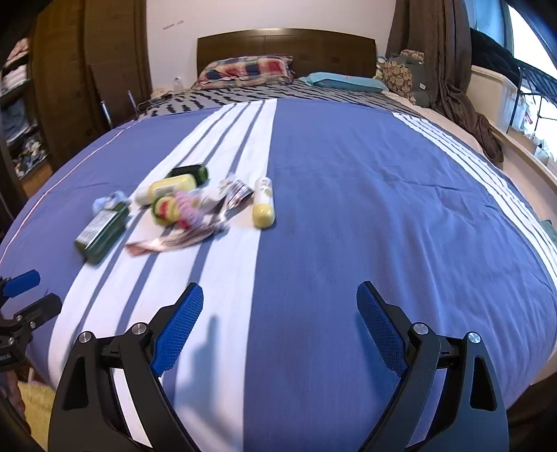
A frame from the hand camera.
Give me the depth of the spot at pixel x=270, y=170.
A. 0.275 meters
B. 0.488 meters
A
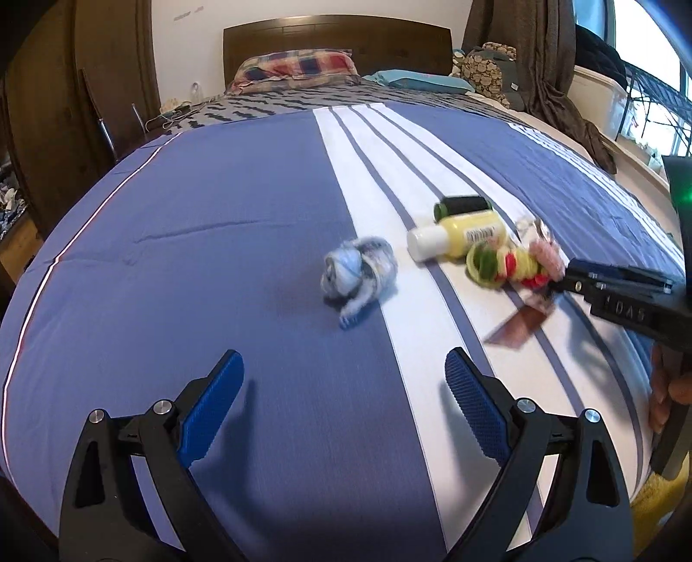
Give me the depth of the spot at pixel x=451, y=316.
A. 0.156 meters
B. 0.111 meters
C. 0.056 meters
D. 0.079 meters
A
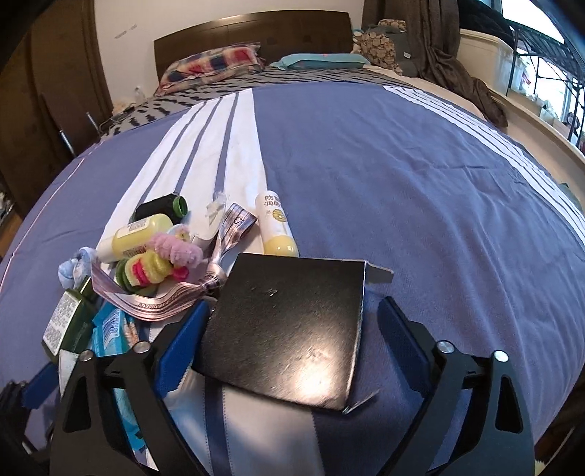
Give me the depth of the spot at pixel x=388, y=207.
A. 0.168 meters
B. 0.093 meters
A
